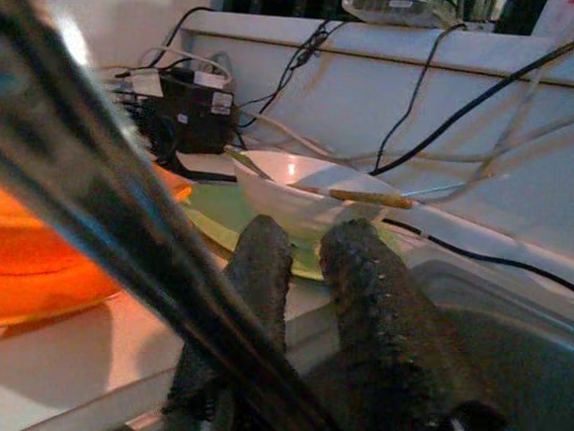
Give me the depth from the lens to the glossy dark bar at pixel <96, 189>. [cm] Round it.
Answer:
5
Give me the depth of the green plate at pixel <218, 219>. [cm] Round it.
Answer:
37
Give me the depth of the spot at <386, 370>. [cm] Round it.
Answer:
6
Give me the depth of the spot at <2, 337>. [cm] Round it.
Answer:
19
